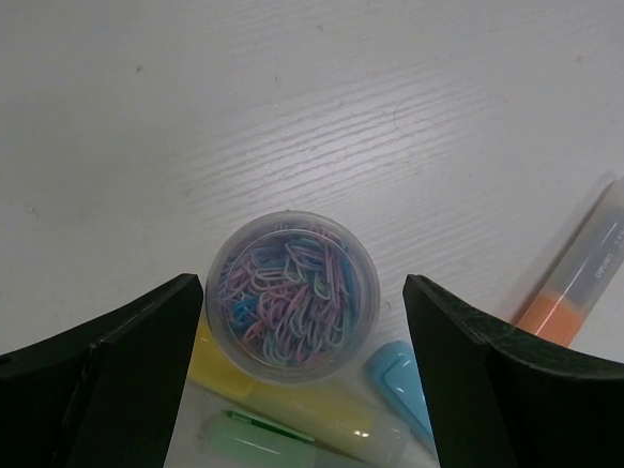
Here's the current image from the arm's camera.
Query: how far away is the surface at (277, 312) from the camera in this shot
In metres, please. A rough figure will do. Reply in plain English.
Result: 0.14m.
Query: From the camera, how far is the surface at (567, 280)? In metres, please. A rough figure will do. Reply in plain English.
Result: About 0.20m.
Query: Is it the case that the surface at (51, 319) lies farther from the camera than the surface at (338, 263)? Reply YES or NO.
Result: YES
Query: How far does the surface at (619, 14) lie from the point of view of this shot? In metres, please. A rough figure will do. Reply in plain English.
Result: 0.21m.
Query: Quick check: how far is the surface at (51, 319) from the surface at (619, 14)? In metres, please. A rough figure will do. Reply in plain English.
Result: Roughly 0.31m in a straight line.
Query: distance camera the surface at (104, 92)
In metres, please. A rough figure will do. Reply in plain English.
Result: Roughly 0.18m from the viewpoint.
